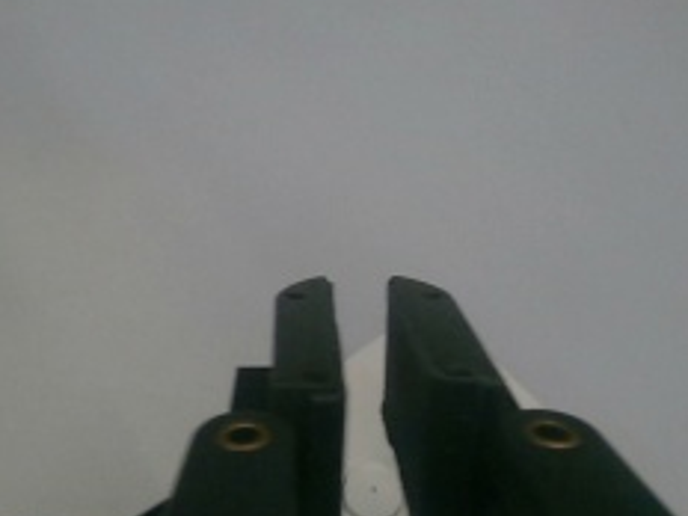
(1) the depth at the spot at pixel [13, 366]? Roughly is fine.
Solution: roughly 19 centimetres
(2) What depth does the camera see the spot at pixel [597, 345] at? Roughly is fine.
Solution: roughly 22 centimetres
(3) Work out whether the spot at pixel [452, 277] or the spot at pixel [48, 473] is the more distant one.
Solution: the spot at pixel [452, 277]
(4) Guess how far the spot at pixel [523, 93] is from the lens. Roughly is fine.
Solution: roughly 31 centimetres
